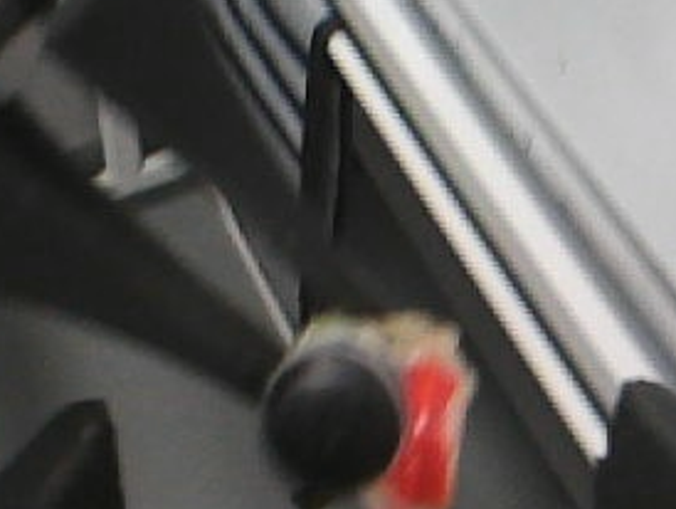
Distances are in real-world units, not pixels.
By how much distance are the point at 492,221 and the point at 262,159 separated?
0.270 metres

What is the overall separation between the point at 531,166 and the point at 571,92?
2.12 inches

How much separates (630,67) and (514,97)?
2.70 inches

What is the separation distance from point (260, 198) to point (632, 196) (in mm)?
201

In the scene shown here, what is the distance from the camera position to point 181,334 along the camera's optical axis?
0.597ft

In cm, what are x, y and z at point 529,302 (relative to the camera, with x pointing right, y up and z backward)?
(7.2, -1.8, -45.6)

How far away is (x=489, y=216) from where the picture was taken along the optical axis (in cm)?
43.7

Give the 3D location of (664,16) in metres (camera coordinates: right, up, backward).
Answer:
(0.084, 0.061, -0.306)

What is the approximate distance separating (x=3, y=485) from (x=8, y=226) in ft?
0.266

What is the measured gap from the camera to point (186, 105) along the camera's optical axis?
0.170 m

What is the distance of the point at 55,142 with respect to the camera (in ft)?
0.600

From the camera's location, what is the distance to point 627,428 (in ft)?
0.340

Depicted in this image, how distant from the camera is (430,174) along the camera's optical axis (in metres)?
0.496

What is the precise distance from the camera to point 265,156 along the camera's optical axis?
17.5cm

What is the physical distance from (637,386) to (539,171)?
285 mm

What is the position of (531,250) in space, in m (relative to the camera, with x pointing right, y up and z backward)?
(0.067, 0.001, -0.416)

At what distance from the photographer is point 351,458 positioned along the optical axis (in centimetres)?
13.0

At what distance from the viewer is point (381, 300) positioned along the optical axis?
0.186 metres
